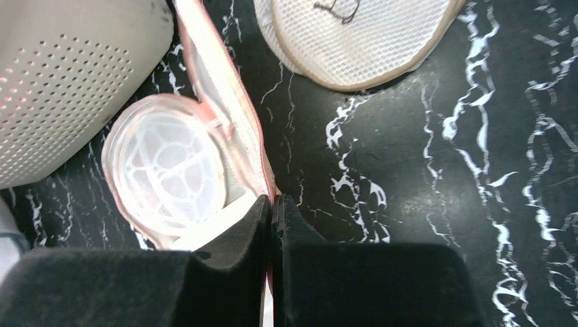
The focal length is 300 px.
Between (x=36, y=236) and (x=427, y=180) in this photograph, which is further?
(x=36, y=236)

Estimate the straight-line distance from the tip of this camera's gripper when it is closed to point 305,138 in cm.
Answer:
16.5

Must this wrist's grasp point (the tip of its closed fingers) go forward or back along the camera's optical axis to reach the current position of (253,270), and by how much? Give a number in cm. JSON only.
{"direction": "back", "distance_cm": 6.7}

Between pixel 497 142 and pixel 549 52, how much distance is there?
80 millimetres

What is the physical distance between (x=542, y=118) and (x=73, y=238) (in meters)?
0.576

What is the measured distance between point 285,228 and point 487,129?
24.4 centimetres

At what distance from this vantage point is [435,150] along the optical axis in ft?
0.892

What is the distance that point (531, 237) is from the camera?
25.9 centimetres

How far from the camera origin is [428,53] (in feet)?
0.779

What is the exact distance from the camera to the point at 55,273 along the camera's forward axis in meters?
0.031

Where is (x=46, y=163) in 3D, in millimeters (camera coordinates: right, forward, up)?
(-304, 364, 4)

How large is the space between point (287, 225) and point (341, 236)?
224 millimetres

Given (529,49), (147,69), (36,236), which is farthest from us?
(36,236)

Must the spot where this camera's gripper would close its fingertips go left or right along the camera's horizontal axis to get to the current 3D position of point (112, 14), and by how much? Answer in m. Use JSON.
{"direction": "left", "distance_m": 0.141}

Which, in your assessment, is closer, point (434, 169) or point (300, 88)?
point (434, 169)

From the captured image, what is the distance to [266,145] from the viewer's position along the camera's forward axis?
1.045 ft

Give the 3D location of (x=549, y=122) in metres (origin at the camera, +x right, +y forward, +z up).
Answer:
(0.217, 0.244, 0.036)

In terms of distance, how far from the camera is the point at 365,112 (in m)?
0.285

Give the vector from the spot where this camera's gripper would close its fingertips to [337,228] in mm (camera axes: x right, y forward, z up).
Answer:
(58, 160, -48)

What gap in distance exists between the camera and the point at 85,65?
262mm

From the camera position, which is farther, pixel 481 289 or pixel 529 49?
pixel 529 49

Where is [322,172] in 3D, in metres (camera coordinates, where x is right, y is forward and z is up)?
(0.034, 0.306, -0.006)

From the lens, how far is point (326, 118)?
0.297 m

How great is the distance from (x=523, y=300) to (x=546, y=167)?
0.123m

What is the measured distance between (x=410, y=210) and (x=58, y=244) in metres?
0.494

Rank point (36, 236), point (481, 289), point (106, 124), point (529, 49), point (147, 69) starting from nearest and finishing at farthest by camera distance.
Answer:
point (481, 289)
point (529, 49)
point (147, 69)
point (106, 124)
point (36, 236)

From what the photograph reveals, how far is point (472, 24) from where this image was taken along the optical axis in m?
0.249
